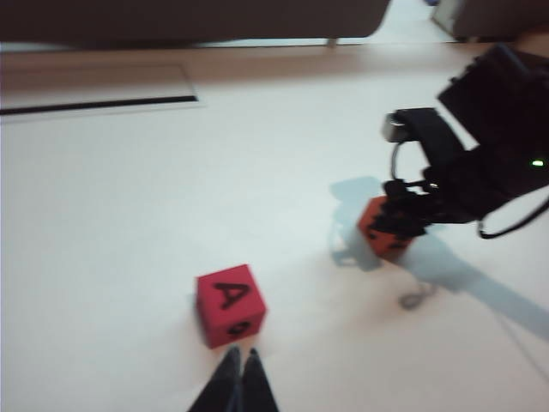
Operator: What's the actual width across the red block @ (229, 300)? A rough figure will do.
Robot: Just about 6 centimeters.
